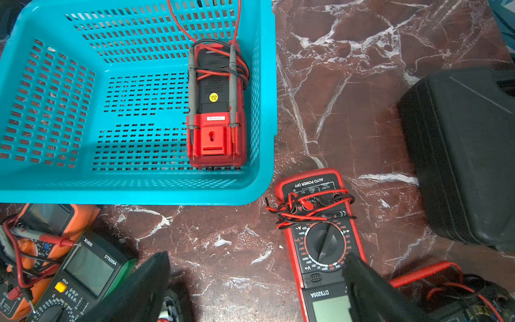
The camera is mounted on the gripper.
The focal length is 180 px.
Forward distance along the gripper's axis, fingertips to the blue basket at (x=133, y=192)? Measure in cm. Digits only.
8.3
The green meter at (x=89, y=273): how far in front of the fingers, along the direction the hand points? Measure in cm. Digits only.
9.0
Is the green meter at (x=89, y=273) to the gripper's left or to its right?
left
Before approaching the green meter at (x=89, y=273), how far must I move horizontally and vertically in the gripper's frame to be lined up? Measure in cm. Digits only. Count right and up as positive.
(-22.4, -15.1)
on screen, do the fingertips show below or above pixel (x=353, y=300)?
above
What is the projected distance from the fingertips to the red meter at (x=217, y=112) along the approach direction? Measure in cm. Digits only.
18.7
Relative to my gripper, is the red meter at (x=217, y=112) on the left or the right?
left
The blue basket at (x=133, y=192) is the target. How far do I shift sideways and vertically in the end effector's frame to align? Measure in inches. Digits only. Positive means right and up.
(-4.7, -0.8)
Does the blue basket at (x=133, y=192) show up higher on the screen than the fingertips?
yes
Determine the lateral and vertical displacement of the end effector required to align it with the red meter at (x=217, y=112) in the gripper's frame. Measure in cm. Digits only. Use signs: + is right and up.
(-5.1, 3.0)
